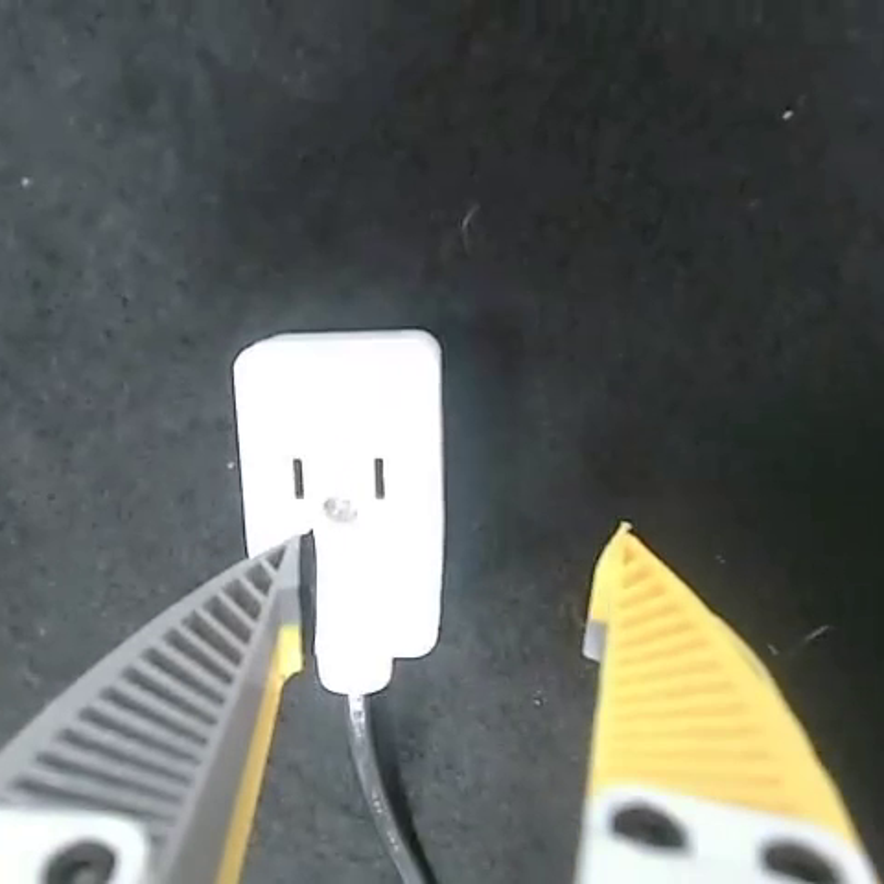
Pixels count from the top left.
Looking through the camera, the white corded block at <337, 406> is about 11.9 centimeters away.
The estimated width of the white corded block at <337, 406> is 2.9 centimeters.
